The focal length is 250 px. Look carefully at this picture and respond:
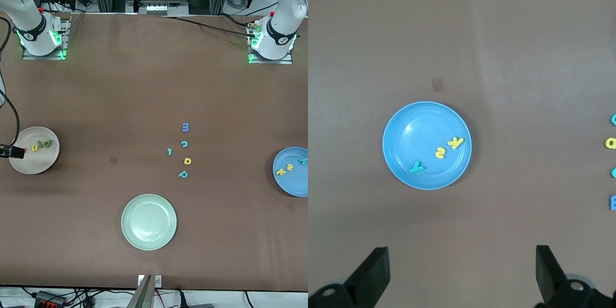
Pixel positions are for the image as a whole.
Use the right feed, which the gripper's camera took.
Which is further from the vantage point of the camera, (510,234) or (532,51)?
(510,234)

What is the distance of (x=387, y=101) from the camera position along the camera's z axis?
1.891 feet

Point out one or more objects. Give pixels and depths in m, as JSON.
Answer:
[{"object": "blue plate", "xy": [401, 161], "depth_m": 0.584}]

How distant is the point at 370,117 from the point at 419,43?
199 millimetres

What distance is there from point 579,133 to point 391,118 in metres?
0.425

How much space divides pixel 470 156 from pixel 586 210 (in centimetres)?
30.9

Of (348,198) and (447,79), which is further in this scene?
(348,198)

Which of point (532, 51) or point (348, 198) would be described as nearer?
point (532, 51)

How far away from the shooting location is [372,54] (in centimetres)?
56.5

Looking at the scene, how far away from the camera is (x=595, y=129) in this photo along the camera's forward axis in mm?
552

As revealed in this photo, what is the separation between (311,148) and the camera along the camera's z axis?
603 mm

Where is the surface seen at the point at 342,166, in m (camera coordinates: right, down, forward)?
(-0.280, 0.030, 0.604)

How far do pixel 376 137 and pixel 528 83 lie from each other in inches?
14.53

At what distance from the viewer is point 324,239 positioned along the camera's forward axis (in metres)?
0.633

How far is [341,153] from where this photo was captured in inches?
23.62

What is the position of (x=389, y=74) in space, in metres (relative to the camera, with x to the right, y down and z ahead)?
(-0.162, -0.178, 0.568)

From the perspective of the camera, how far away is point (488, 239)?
0.605 meters

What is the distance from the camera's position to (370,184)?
1.988 ft
